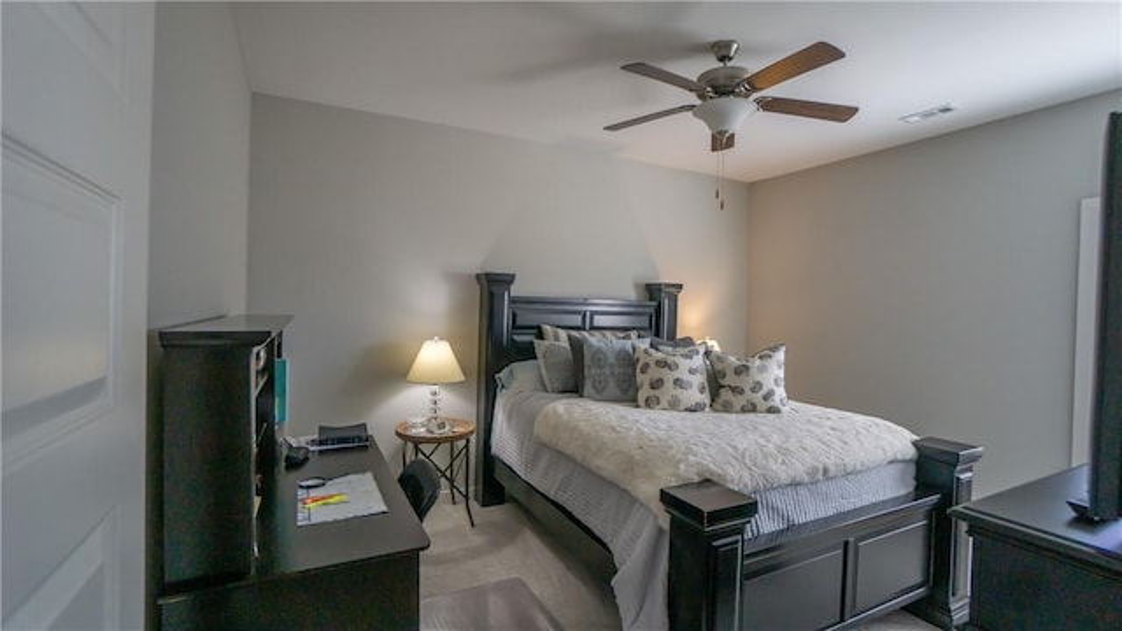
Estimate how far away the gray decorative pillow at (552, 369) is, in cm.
336.1
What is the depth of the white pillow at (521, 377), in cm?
342.8
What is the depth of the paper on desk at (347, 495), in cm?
153.7
